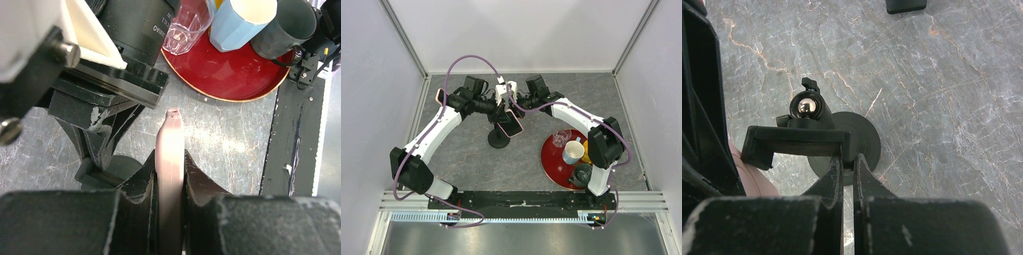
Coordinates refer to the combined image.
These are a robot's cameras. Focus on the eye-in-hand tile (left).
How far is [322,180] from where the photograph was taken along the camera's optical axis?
437 millimetres

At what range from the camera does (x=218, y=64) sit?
0.419 metres

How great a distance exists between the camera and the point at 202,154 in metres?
0.389

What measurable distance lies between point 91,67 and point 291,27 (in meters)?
0.439

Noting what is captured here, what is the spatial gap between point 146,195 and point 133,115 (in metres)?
0.116

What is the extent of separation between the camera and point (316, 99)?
462 mm

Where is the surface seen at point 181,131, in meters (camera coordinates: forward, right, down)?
(0.101, 0.004, 0.002)

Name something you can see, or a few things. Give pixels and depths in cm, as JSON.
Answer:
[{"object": "pink-edged phone", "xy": [170, 133], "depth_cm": 9.8}]

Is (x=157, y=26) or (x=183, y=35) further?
(x=183, y=35)

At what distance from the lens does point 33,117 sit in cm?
33.6

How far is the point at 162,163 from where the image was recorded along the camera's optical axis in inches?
3.66

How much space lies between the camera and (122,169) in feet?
1.148

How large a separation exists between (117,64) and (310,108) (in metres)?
0.494

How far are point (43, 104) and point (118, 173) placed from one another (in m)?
0.272

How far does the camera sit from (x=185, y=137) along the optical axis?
0.387 metres

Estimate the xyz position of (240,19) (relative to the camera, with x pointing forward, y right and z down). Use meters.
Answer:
(0.316, 0.102, -0.166)

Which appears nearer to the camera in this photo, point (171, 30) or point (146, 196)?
point (146, 196)
